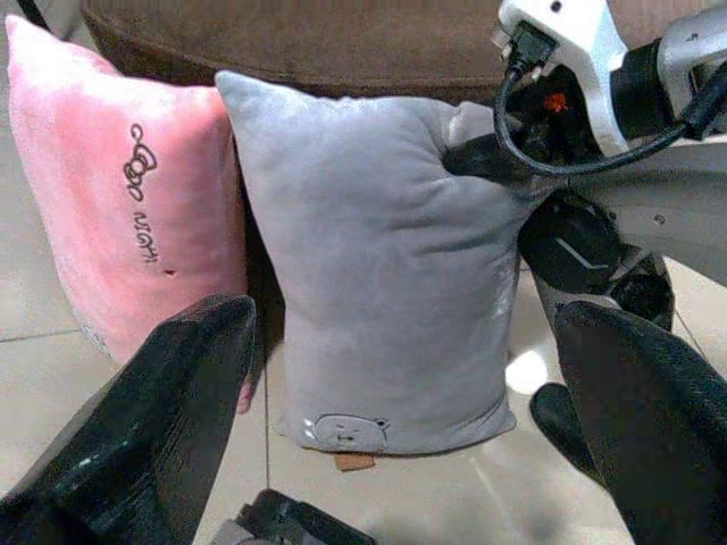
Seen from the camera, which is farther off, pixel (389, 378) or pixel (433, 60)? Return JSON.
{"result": "pixel (389, 378)"}

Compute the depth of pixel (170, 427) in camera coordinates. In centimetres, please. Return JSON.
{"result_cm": 6.3}

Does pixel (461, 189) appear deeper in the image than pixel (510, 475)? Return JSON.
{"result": false}

